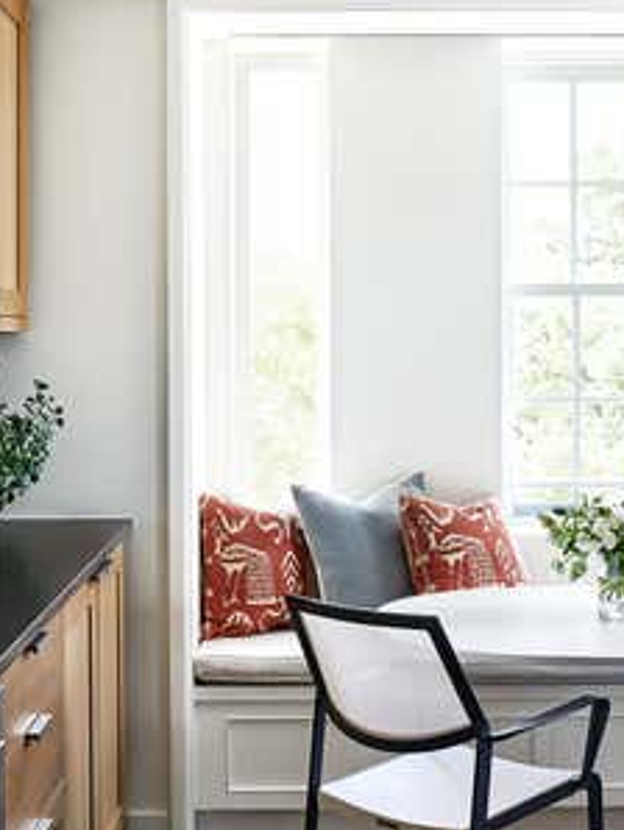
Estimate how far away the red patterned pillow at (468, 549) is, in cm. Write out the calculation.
Endpoints: (403, 544), (514, 544)
True size ≈ 31.9 cm
Size in the image = 514 − 403 = 111 px
Focal length ≈ 1430 px
Depth = focal length × true size / size in the image = 1430 × 31.9 / 111 = 411.0 cm
